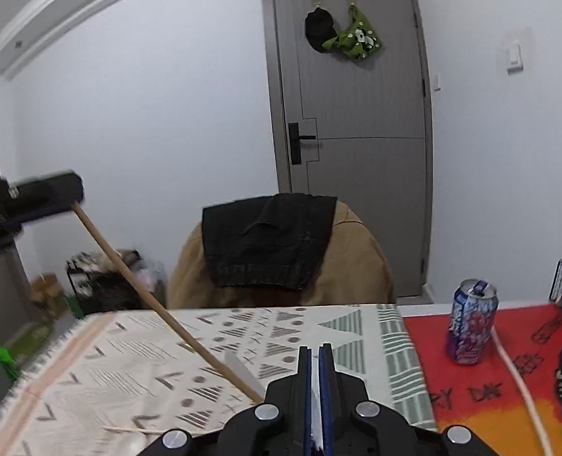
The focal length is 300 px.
**I need to know if the point at [124, 144] is closer than 70 centimetres to the camera. Yes or no?**
no

**How far apart, point to point, are the point at [312, 255] and the point at [494, 410]?**
44.0 centimetres or so.

**Distance of the point at [312, 255] from the lens?**
About 60.1 centimetres.

**What's the camera's distance to the point at [365, 98]?**
I'd say 149.2 centimetres.

**Identify whichever of the point at [322, 381] and the point at [214, 66] lies farther from the camera.**
The point at [214, 66], I'd say.

**Could you tell me how far apart the point at [214, 264] and the point at [124, 144] really are?**
That's roughly 153.2 centimetres.

